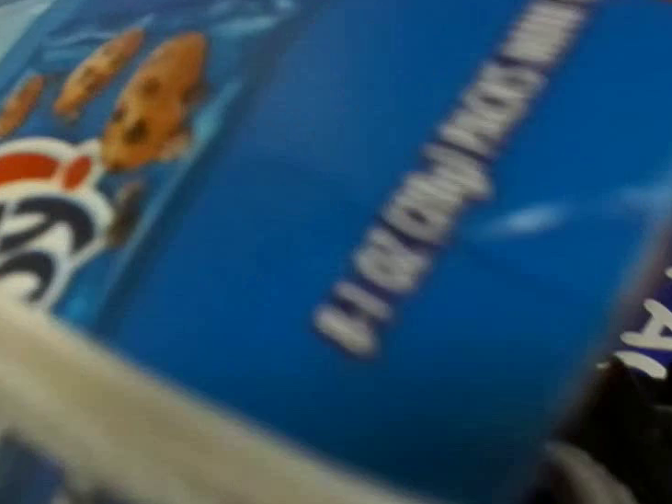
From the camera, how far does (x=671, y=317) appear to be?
207 millimetres

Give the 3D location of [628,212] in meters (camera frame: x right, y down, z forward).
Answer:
(0.024, -0.003, 0.054)

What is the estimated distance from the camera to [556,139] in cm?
6.0

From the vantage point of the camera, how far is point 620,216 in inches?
2.12

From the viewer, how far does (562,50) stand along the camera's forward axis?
64mm

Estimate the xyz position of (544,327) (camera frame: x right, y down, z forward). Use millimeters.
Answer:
(16, 6, 53)

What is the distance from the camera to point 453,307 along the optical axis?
0.056 metres

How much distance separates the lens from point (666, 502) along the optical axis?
0.276ft

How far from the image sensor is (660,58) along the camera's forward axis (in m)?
0.059

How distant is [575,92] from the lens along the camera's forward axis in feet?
0.200

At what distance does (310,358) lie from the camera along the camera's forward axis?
60mm

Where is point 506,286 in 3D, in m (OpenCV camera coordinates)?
(0.014, 0.003, 0.055)
